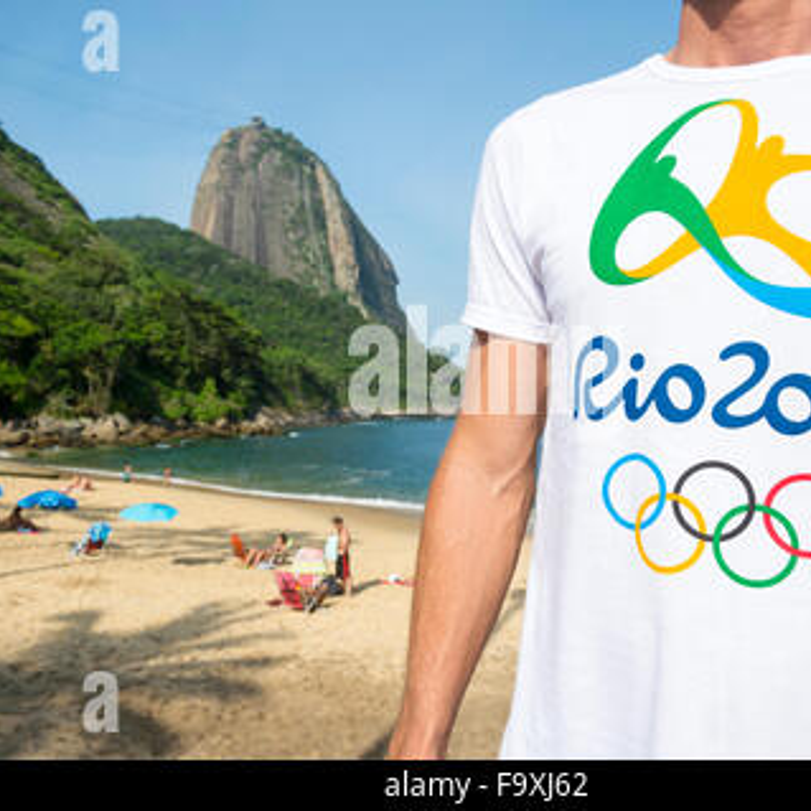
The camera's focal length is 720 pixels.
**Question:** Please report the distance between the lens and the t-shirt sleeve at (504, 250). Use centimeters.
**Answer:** 60.6 cm.

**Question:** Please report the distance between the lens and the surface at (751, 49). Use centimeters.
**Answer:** 59.9 cm.

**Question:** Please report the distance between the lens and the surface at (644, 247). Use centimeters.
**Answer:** 59.2 cm.

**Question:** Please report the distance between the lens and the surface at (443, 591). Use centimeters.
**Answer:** 60.7 cm.

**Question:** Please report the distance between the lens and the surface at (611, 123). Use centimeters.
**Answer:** 60.0 cm.

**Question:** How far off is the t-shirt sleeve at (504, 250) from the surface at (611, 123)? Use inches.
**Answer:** 5.4 in.

